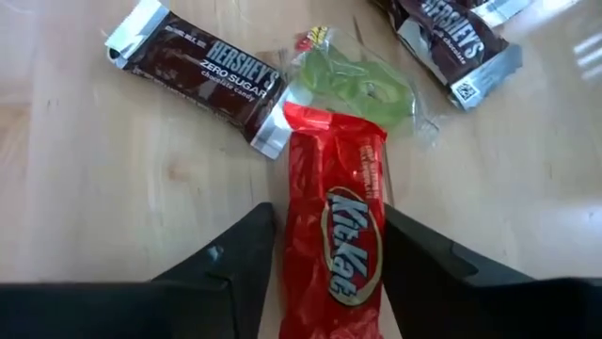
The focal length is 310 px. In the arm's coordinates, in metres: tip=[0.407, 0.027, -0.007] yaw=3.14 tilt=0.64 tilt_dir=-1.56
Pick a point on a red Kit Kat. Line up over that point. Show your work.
Red Kit Kat: pixel (340, 226)
Spot straight below the gripper: (329, 219)
Offset right in the picture ~ 0.002 m
Offset up in the picture ~ -0.004 m
Picture right, in the arm's axes = (cos(yaw), sin(yaw)) = (cos(3.14), sin(3.14)) = (-1.000, 0.002)
Picture up, in the arm's axes = (-sin(yaw), cos(yaw)) = (-0.002, -1.000)
Move = offset right * picture right + offset up * picture up = 0.002 * (-1.000, 0.002) + (-0.004) * (-0.002, -1.000) = (-0.002, 0.004) m
Target = tip + move = (0.407, 0.027) + (-0.002, 0.004) = (0.405, 0.031) m
Distance to move = sqrt((-0.002)**2 + 0.004**2) = 0.004 m
Lined up to begin with (within 0.02 m)? 0.004 < 0.02, so yes
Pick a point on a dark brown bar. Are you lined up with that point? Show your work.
Dark brown bar: pixel (202, 75)
Spot straight below the gripper: (329, 219)
Offset right in the picture ~ -0.046 m
Offset up in the picture ~ 0.052 m
Picture right, in the arm's axes = (cos(yaw), sin(yaw)) = (cos(3.14), sin(3.14)) = (-1.000, 0.002)
Picture up, in the arm's axes = (-sin(yaw), cos(yaw)) = (-0.002, -1.000)
Move = offset right * picture right + offset up * picture up = -0.046 * (-1.000, 0.002) + 0.052 * (-0.002, -1.000) = (0.046, -0.052) m
Target = tip + move = (0.407, 0.027) + (0.046, -0.052) = (0.453, -0.025) m
Distance to move = sqrt(0.046**2 + (-0.052)**2) = 0.069 m
Lined up (within 0.02 m)? 0.069 >= 0.02, so no
